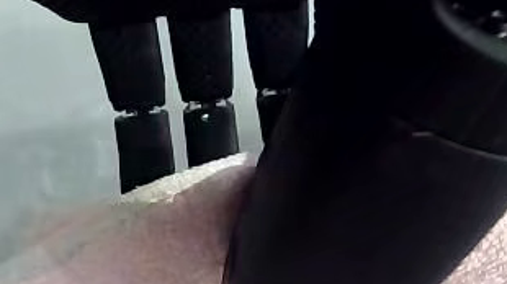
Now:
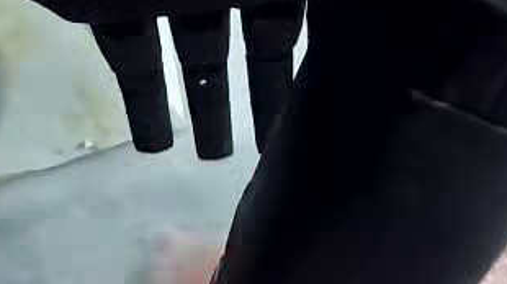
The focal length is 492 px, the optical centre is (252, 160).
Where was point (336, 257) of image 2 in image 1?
on the gripper
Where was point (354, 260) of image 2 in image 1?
on the gripper
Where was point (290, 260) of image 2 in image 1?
on the gripper
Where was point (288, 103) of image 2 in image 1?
on the gripper
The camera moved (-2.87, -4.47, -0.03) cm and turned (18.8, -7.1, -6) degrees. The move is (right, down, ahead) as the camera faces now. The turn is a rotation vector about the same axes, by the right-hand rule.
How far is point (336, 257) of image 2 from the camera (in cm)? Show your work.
In image 1: it moves with the camera, so can't triangulate
Estimated depth ≈ 6.3 cm
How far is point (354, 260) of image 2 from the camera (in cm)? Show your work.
In image 1: it moves with the camera, so can't triangulate
Estimated depth ≈ 6.2 cm
